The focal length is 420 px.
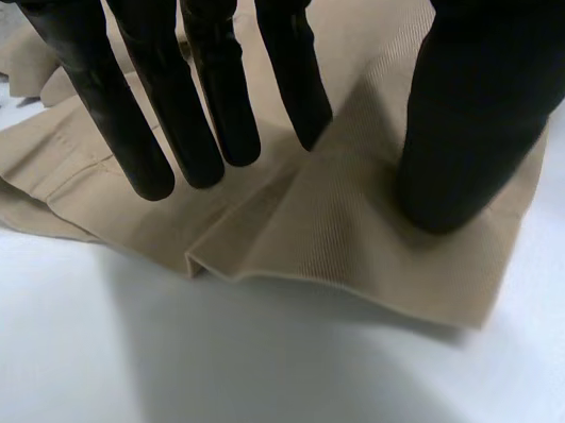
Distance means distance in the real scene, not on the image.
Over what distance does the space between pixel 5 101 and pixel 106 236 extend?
0.296 m

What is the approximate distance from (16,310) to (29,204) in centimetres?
7.2

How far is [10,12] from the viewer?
1.981 feet

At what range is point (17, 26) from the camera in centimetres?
61.6

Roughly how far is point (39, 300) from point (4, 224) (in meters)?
0.063

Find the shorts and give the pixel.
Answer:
(342, 220)

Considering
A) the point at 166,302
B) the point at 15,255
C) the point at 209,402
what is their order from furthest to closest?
1. the point at 15,255
2. the point at 166,302
3. the point at 209,402

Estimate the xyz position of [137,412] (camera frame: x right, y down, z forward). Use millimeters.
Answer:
(-43, 60, 122)

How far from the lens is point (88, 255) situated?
0.173 m

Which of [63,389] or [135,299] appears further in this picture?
[135,299]

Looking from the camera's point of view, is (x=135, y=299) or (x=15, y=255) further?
(x=15, y=255)

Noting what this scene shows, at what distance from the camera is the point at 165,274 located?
0.160 metres

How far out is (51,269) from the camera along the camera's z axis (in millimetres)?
171

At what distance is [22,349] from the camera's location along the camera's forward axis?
0.143 meters

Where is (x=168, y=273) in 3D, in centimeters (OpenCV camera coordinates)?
(-4.4, 2.4, 15.9)

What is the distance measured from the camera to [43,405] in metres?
0.127

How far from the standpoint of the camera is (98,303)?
15.3 cm
